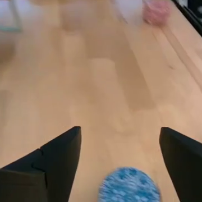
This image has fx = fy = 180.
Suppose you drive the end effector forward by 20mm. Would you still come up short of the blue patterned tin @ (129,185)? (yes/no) yes
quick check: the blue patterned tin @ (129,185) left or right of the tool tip right
